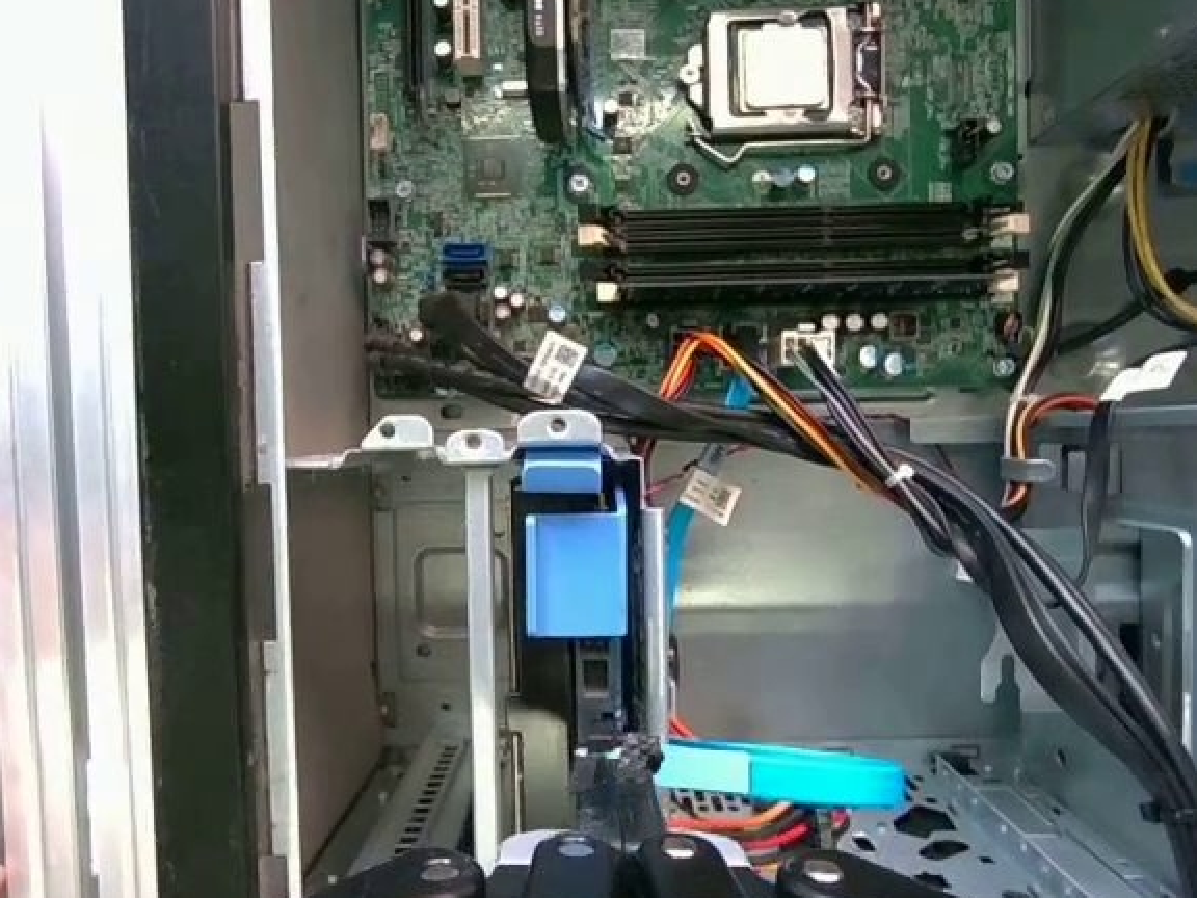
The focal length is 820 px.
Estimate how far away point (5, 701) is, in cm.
34.3
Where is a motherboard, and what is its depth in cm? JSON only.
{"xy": [628, 152], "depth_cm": 30.6}
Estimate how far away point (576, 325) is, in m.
0.308
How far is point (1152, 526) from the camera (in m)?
0.233
